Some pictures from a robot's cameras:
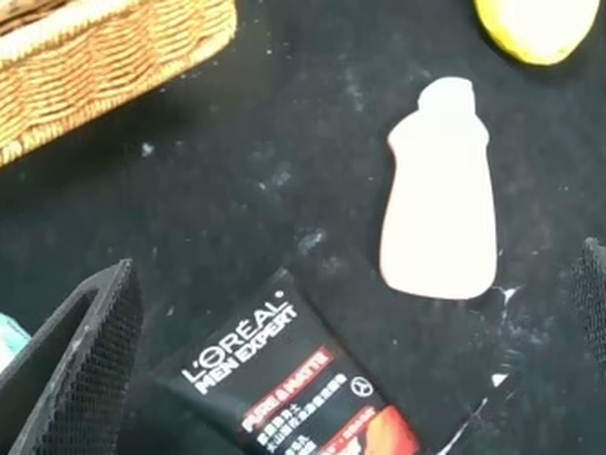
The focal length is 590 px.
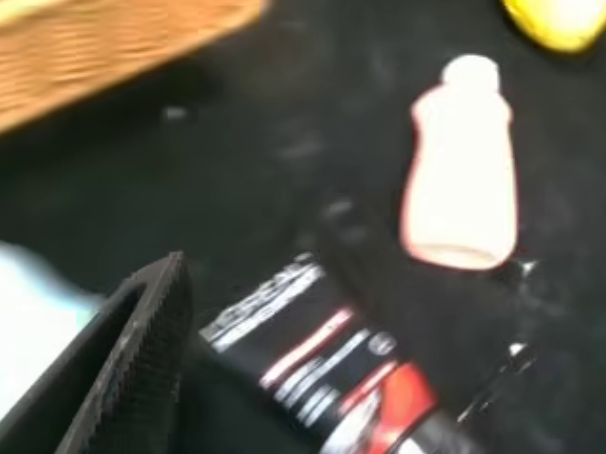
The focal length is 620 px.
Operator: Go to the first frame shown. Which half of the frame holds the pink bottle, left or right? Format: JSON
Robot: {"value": "right"}
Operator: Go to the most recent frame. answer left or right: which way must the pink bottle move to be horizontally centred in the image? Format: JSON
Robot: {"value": "left"}
